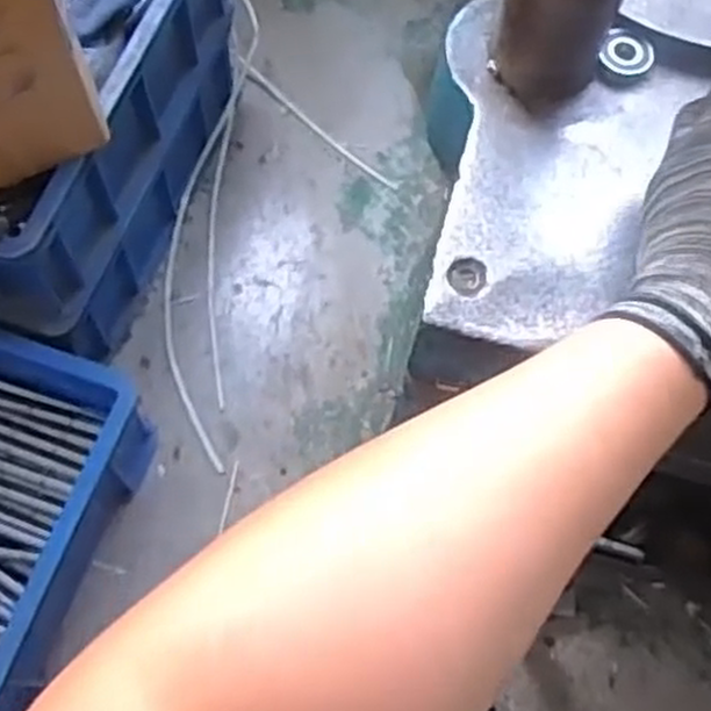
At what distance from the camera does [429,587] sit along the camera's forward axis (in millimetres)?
303

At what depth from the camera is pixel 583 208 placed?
49.3 cm

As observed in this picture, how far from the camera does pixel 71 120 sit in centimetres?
63.2

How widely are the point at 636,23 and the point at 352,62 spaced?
568mm

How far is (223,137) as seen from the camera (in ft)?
3.180

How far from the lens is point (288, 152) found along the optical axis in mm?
992

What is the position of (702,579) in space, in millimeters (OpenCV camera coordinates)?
(294, 179, 807)

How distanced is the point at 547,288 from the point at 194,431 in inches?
19.59

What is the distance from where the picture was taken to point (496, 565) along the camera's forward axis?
1.045 feet

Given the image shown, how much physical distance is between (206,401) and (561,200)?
0.502 metres

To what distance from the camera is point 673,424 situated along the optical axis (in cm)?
37.6

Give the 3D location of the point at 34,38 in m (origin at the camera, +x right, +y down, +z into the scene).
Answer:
(-0.202, -0.199, 0.535)

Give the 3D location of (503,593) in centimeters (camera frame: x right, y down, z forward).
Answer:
(5.0, 7.6, 32.2)

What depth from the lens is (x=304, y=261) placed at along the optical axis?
0.954 metres

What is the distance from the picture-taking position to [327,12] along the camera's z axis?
106.2 centimetres

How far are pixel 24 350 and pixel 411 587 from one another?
59.3 cm

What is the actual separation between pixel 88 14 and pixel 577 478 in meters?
0.575
